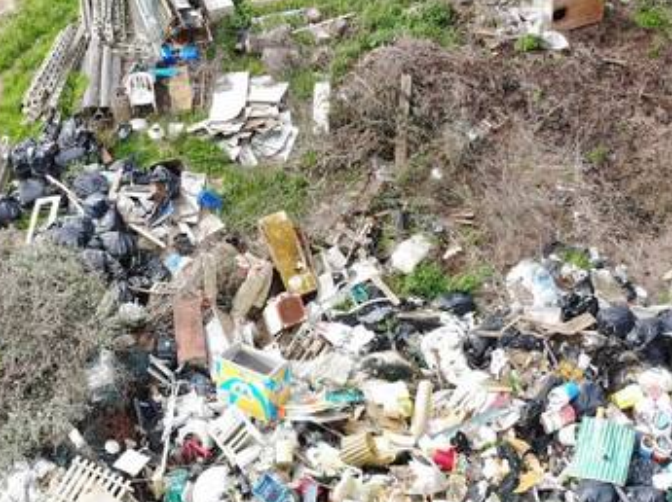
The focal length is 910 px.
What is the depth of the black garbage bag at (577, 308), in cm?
934.4
